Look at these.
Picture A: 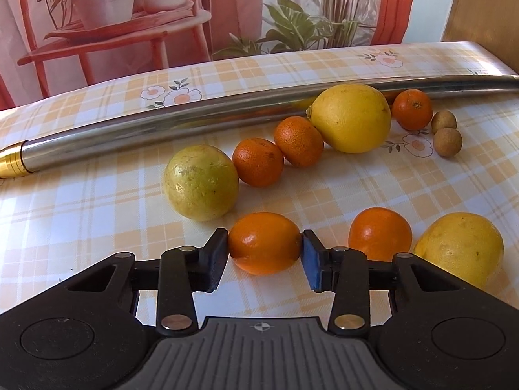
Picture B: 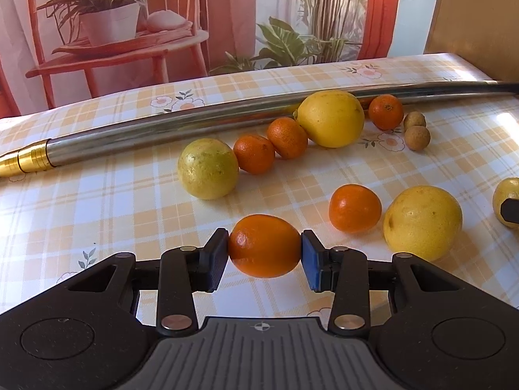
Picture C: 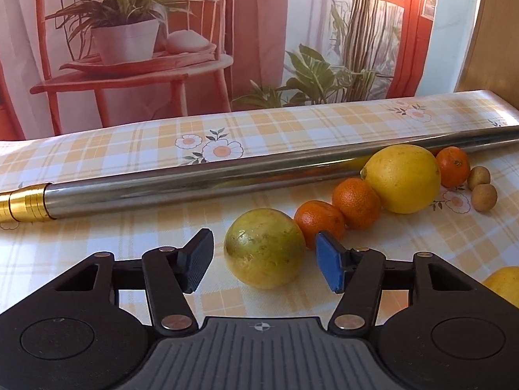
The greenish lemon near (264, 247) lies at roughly 6.0 in from the camera.
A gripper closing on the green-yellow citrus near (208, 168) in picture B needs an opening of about 1.8 in.
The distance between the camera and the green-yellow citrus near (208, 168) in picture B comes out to 8.3 in.
